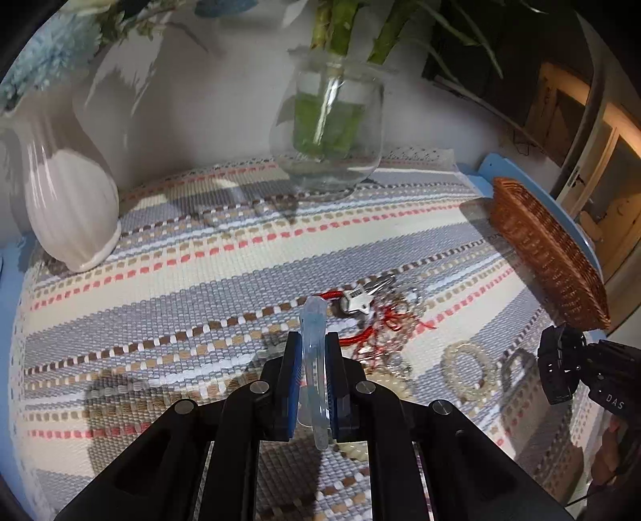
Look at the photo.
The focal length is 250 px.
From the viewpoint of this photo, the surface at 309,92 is 19 centimeters away.
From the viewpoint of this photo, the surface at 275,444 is 12 centimeters away.
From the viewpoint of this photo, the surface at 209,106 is 22 centimeters away.
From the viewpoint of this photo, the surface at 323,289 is 19 centimeters away.
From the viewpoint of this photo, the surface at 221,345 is 15 centimeters away.
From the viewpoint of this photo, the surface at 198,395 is 12 centimeters away.
